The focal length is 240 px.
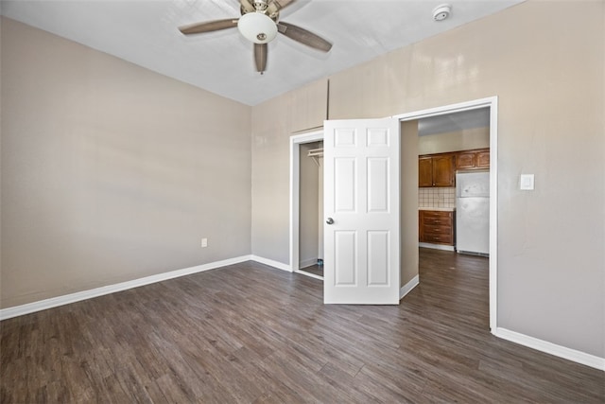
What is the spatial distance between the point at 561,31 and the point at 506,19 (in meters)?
0.43

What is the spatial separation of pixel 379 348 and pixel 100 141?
3814 mm

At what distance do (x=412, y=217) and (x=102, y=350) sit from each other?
3574 mm

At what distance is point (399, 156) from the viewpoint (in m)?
2.73

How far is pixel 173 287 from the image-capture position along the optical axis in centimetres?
324

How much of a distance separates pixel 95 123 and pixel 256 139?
2326 millimetres

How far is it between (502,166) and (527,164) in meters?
0.16

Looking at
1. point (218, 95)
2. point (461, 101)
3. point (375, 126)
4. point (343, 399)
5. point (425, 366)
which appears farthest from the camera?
point (218, 95)

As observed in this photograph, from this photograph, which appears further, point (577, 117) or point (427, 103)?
point (427, 103)

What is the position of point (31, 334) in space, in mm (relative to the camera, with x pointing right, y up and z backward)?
(-2408, -1177, -2125)

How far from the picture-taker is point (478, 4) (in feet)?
6.83

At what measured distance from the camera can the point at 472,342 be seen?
204 centimetres

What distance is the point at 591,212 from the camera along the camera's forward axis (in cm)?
180

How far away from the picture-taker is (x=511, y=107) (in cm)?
210

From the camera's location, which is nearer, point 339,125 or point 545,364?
point 545,364

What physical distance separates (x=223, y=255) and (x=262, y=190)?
1348 mm

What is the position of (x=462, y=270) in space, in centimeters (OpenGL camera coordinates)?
(269, -114, -402)

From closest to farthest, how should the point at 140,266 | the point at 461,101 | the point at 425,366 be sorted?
the point at 425,366, the point at 461,101, the point at 140,266

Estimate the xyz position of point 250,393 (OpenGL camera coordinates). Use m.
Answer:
(-0.33, -1.22, -1.53)

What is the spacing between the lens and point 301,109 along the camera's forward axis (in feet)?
12.4

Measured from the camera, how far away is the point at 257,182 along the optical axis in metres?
4.54

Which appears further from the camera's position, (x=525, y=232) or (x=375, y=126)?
(x=375, y=126)

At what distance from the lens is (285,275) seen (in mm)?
3744
